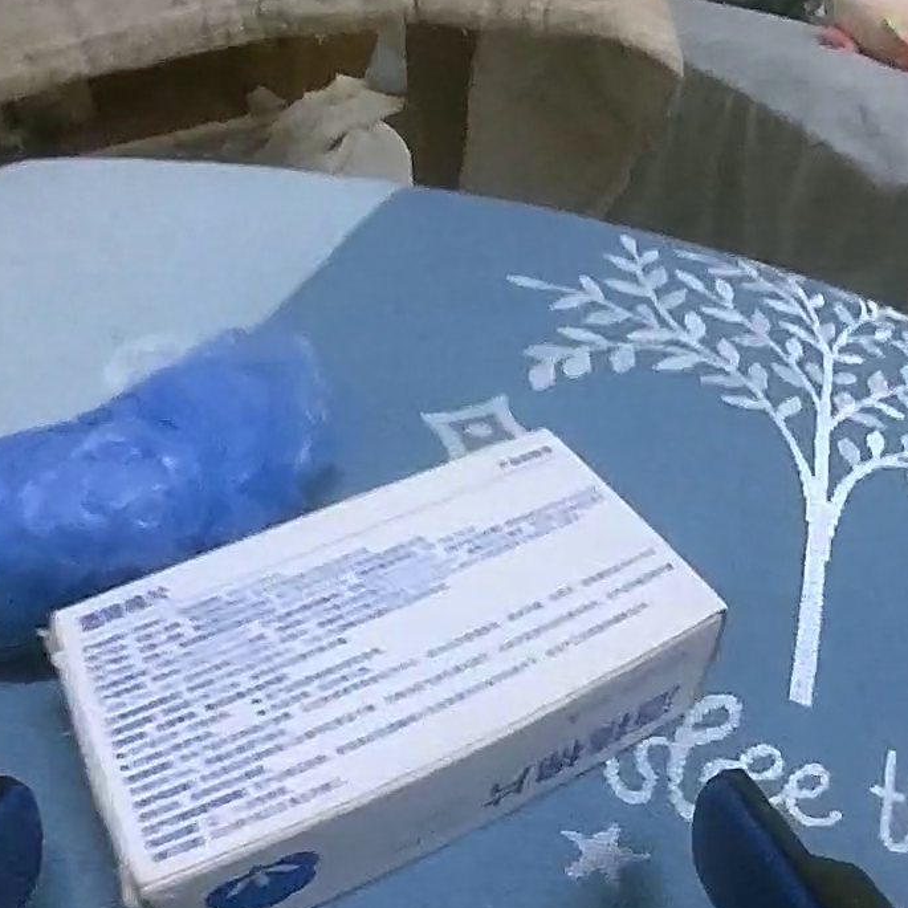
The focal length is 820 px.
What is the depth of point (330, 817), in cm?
10.8
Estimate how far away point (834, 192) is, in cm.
62.2
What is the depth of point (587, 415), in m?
0.212
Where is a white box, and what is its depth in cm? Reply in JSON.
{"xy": [296, 711], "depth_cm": 11.7}
